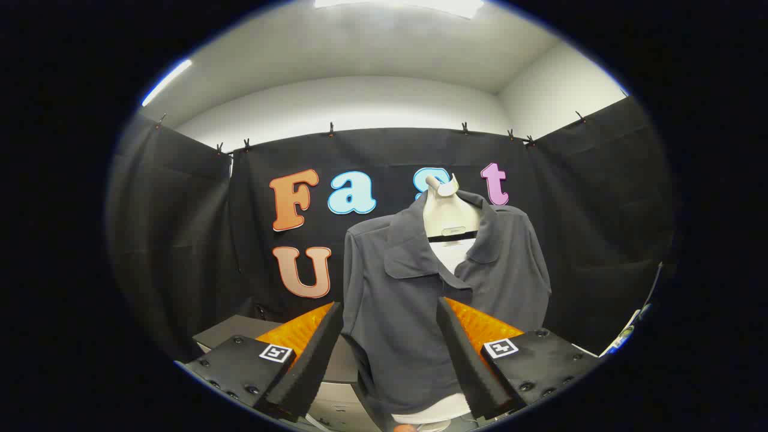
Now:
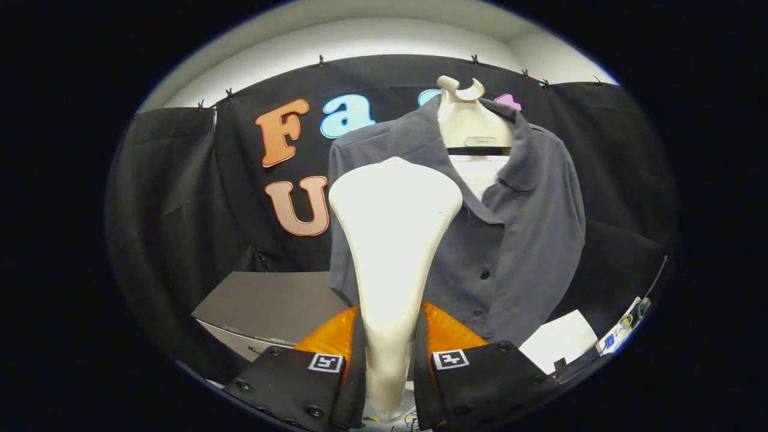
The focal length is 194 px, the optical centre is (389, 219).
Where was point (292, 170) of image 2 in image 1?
[300, 238]
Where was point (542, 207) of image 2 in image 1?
[505, 272]
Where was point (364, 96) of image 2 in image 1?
[367, 175]
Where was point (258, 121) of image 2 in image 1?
[271, 184]
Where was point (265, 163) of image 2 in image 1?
[275, 227]
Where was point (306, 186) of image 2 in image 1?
[312, 255]
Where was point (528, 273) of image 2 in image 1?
hidden
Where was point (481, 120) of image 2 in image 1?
[456, 212]
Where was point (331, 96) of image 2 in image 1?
[339, 171]
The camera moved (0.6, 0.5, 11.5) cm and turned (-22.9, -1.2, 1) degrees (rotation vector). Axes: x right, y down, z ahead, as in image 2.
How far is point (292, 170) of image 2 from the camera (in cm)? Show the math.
Same point in image 1: (300, 238)
Lens distortion: too large to triangulate
Depth ≈ 82.3 cm
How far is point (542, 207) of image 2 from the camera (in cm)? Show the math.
Same point in image 1: (505, 272)
Lens distortion: too large to triangulate
Depth ≈ 23.5 cm
